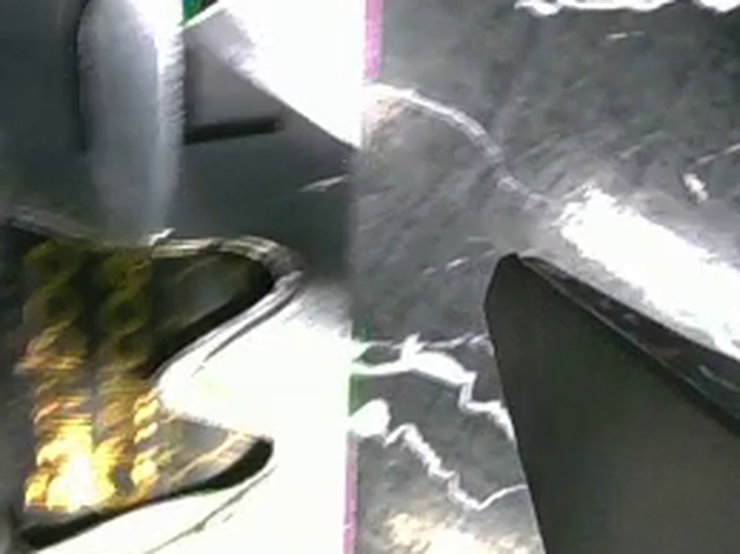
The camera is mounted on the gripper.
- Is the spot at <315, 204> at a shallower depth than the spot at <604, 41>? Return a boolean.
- True
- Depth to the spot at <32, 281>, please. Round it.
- Maybe 0.13m.
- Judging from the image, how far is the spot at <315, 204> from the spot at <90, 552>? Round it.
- It's about 0.06m.
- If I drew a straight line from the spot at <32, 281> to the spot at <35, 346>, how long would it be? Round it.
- 0.01m
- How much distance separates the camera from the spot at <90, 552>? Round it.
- 0.15m from the camera.
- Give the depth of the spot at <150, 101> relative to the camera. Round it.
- Its depth is about 0.13m.
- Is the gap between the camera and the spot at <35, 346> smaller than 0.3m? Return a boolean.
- True
